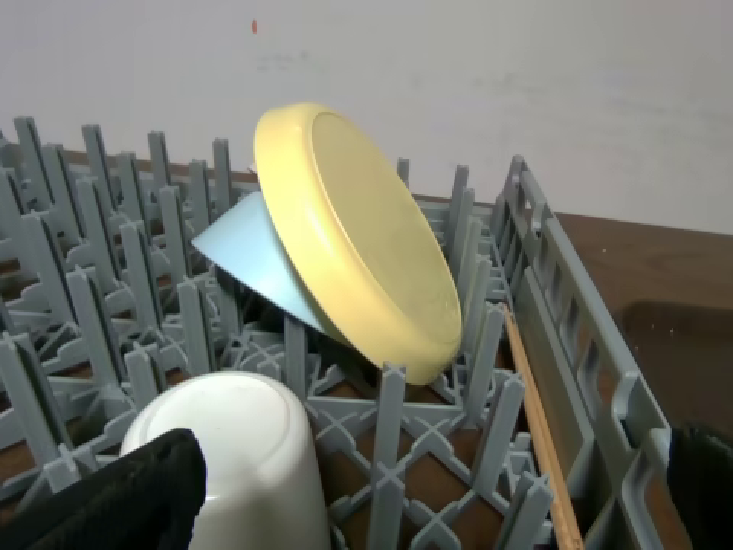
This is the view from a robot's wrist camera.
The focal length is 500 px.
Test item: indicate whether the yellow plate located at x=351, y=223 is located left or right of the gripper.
left
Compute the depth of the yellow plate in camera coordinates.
240mm
